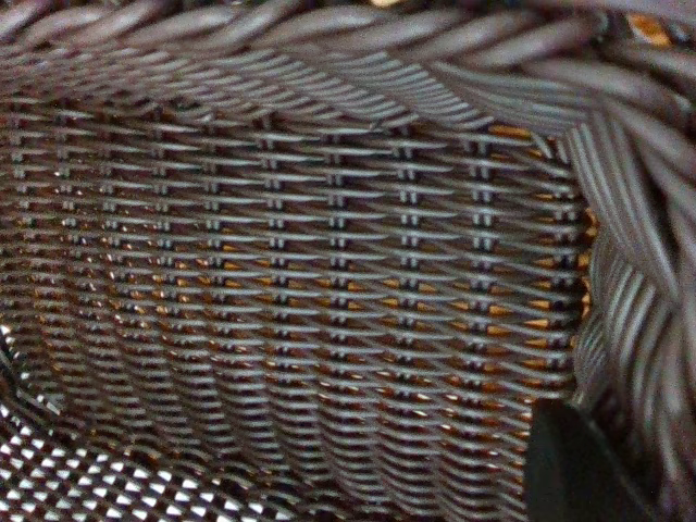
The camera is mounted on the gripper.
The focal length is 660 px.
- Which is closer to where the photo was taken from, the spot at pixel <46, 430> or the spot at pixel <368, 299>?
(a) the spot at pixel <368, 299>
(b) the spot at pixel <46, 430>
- (a) the spot at pixel <368, 299>
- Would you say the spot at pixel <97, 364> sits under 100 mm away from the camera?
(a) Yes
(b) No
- (b) No
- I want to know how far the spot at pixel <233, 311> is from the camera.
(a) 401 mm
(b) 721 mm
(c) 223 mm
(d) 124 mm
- (c) 223 mm
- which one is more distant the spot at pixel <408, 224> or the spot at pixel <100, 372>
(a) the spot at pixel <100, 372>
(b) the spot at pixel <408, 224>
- (a) the spot at pixel <100, 372>
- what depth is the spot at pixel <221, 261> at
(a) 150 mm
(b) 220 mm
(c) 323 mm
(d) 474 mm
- (b) 220 mm
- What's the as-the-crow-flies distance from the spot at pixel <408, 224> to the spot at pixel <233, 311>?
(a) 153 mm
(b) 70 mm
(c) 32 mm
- (b) 70 mm
